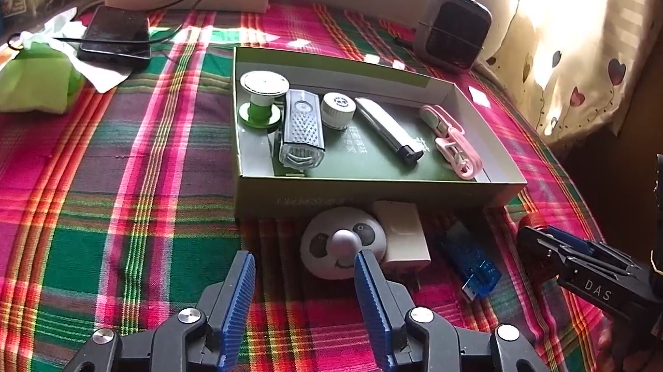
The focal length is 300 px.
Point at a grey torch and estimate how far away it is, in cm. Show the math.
Position in the image: (300, 133)
Endpoints: (283, 128), (322, 133)
Size in pixels = sqrt((322 - 283)^2 + (133 - 128)^2) = 39 px
Physical size ≈ 2.6 cm
Distance from the camera = focal length * physical size / size in pixels = 300 * 2.6 / 39 = 20.0 cm
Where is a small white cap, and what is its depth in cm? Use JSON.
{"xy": [338, 109], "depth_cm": 22.4}
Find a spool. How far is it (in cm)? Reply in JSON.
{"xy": [262, 97], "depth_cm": 20.0}
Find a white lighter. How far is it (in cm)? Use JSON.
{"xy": [387, 129], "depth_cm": 23.8}
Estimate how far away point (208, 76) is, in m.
0.244
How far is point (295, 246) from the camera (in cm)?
16.2
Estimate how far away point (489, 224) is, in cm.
21.3
